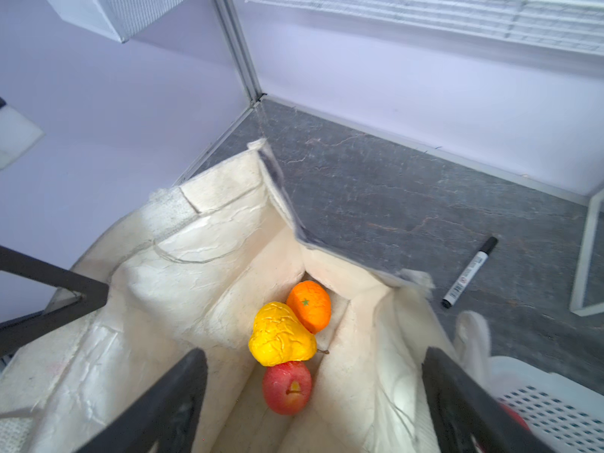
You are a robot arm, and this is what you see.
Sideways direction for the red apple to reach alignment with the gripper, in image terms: right.
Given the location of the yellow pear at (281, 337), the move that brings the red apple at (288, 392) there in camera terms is 0.7 cm left, 6.5 cm up and 0.7 cm back.
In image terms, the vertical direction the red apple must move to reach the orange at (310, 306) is up.
